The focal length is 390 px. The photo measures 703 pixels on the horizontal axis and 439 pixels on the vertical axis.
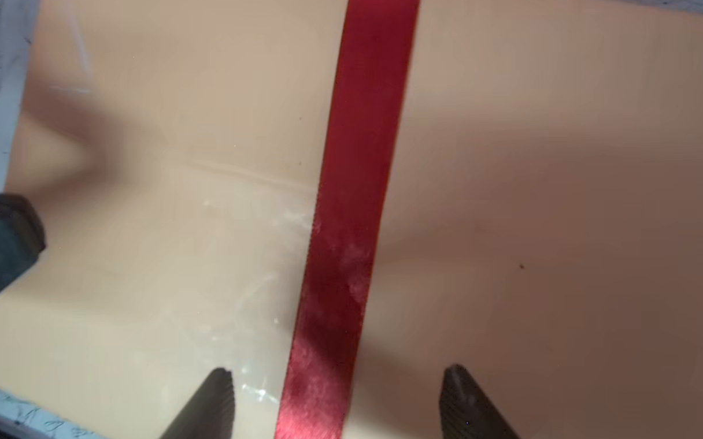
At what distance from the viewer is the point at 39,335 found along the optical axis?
5.35 inches

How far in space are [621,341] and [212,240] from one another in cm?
11.7

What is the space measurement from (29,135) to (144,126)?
0.046 metres

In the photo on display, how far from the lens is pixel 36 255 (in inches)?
3.95

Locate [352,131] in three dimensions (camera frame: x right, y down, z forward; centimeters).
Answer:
(0.0, -2.4, 11.2)

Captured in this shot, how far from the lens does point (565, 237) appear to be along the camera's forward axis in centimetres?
10.7

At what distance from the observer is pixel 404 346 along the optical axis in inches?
4.59

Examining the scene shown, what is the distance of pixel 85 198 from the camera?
12.8cm

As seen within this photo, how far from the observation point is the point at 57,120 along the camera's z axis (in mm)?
127

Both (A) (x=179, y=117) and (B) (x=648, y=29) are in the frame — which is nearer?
(B) (x=648, y=29)

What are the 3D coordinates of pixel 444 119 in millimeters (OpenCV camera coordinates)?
(26, -27, 108)

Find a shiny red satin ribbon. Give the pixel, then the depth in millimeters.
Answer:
(362, 166), 112 millimeters

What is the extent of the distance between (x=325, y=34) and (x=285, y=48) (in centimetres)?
1.3

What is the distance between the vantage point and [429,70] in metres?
0.107

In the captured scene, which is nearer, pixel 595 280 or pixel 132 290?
pixel 595 280

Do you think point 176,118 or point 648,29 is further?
point 176,118

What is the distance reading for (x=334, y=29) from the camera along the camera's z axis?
0.109 m
